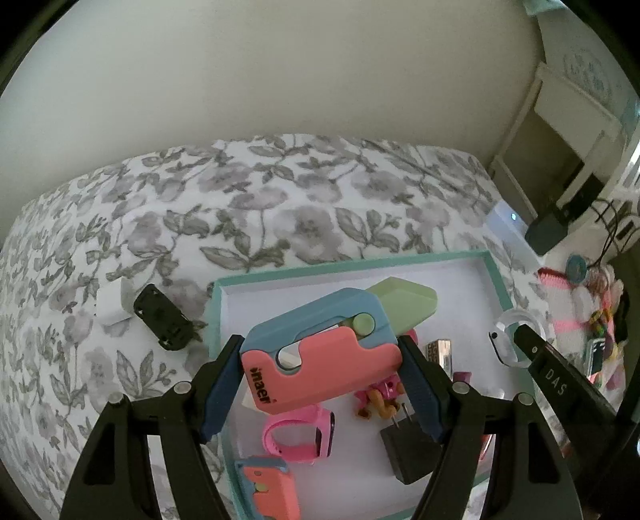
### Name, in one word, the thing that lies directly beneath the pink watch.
Tray

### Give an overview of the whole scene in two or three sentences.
A black gripper reaches over a grey and white floral cloth, holding a pink, blue and green plastic object. Below it, a white tray with a teal rim holds a pink watch, a black plug adapter and other small items. A pale wall fills the background, with white furniture and assorted clutter on the right.

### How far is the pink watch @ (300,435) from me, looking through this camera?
171 millimeters

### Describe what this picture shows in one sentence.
A gripper holds a pink and blue toy-like object above a tray of small items resting on a floral-patterned cloth surface.

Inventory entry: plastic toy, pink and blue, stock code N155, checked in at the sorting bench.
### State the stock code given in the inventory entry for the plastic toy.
The stock code is N155.

